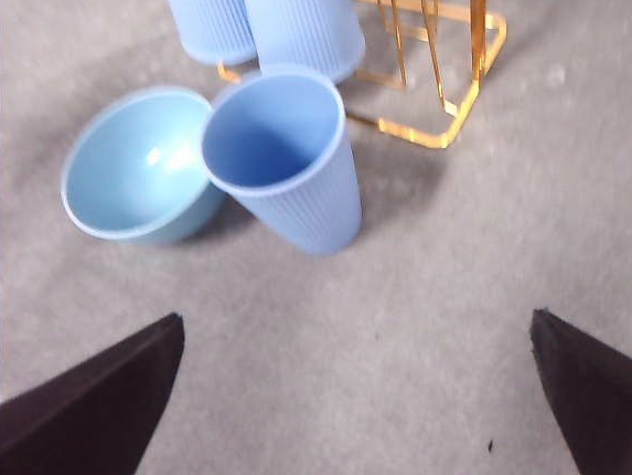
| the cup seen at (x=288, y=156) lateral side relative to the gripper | Left. |
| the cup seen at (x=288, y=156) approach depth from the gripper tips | 223 millimeters. |
